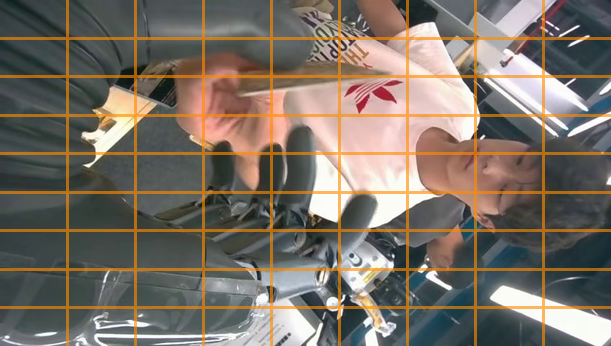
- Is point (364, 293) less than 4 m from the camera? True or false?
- True.
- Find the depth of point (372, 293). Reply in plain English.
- In this image, the depth of point (372, 293) is roughly 1.93 m.
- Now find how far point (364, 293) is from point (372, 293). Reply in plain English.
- The distance separating point (372, 293) and point (364, 293) is roughly 0.10 m.
